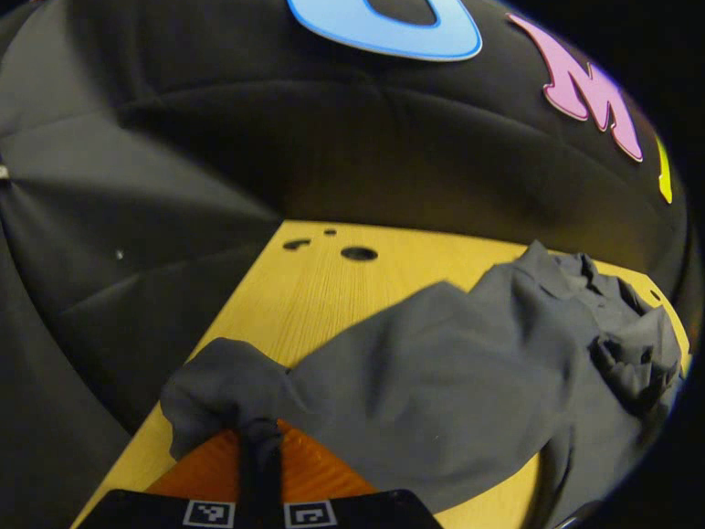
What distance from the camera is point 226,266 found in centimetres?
48.7

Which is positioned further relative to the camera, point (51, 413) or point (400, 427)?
point (51, 413)

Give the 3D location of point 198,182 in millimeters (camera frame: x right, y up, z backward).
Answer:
(-239, 161, -413)

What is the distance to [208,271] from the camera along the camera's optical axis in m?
0.47

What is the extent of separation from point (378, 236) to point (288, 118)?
249mm

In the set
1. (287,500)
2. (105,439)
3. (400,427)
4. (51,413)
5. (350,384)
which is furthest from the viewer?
(105,439)

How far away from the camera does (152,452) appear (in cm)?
10.5

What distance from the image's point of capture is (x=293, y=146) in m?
0.41

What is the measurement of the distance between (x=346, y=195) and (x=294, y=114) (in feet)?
0.57

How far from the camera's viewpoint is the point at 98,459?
0.849ft

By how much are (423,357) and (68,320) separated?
1.665 ft

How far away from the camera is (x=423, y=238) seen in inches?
19.20

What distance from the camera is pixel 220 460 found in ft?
0.26

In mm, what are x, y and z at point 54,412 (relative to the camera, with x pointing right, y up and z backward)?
(-454, -267, -217)

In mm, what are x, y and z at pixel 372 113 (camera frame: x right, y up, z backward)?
(45, 242, -370)

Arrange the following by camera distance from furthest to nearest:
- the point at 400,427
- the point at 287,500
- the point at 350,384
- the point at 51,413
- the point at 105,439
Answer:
the point at 105,439
the point at 51,413
the point at 350,384
the point at 400,427
the point at 287,500

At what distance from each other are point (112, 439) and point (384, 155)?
2.415 ft

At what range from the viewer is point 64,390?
249 mm

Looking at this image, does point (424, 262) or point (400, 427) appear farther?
point (424, 262)

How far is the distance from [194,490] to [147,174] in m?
0.47

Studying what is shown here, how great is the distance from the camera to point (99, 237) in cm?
32.5

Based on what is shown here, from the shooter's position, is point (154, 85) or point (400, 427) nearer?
point (400, 427)

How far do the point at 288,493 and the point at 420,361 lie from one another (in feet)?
0.51
